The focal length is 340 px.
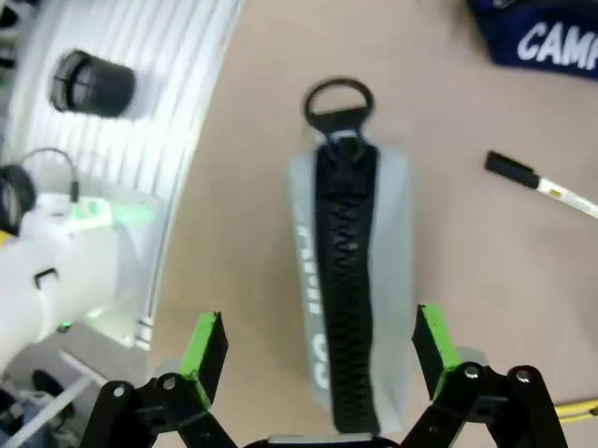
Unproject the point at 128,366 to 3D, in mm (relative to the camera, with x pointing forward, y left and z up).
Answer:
(1394, 811, -647)

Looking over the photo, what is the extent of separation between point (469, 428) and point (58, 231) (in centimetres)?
50.8

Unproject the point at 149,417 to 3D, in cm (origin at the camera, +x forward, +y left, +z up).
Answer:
(8.5, 4.5, -5.6)

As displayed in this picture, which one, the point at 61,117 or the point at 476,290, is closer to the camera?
the point at 476,290

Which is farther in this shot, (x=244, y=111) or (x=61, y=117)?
(x=61, y=117)

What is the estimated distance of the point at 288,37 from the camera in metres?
0.242

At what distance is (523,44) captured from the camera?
0.616 feet

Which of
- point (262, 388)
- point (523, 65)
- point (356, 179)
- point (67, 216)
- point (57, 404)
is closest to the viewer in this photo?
point (356, 179)

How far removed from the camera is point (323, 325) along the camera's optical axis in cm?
18.2

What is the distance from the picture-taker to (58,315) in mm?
309

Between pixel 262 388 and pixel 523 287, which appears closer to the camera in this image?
pixel 523 287

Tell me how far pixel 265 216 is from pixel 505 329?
9.02 inches

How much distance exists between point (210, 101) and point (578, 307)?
1.243 feet

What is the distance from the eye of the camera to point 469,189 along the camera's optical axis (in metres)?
0.240

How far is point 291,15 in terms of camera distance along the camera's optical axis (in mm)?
239

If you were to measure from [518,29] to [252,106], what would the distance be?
21.1cm

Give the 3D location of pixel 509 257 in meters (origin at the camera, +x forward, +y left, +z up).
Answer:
(0.242, -0.172, -0.022)

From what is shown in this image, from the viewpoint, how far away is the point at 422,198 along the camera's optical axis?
0.246 m

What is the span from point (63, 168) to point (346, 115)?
0.475m

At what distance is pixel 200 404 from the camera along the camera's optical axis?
87mm

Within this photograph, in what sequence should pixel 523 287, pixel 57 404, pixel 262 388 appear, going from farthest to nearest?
1. pixel 57 404
2. pixel 262 388
3. pixel 523 287

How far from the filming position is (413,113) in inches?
9.35

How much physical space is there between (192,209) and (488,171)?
9.49 inches
